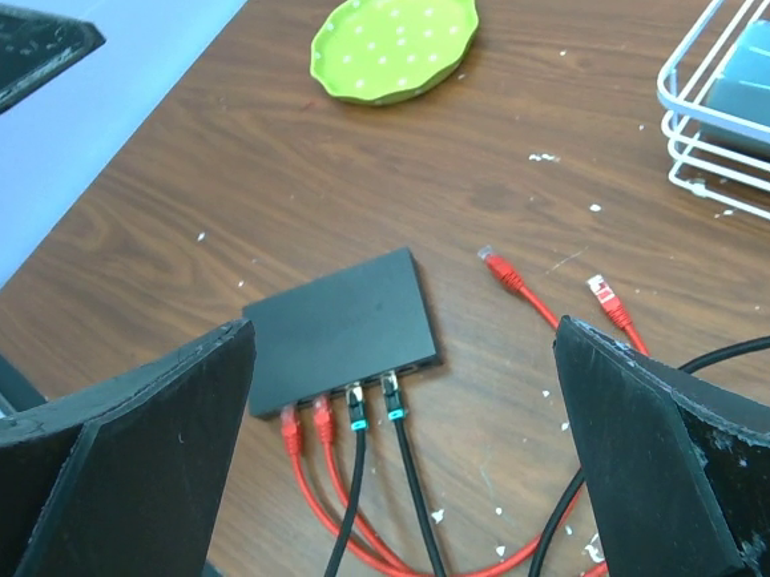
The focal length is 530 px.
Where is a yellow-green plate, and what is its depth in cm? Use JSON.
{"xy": [403, 32], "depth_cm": 59.2}
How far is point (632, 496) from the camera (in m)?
0.097
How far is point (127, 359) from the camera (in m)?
0.508
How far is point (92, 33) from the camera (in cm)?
23.8
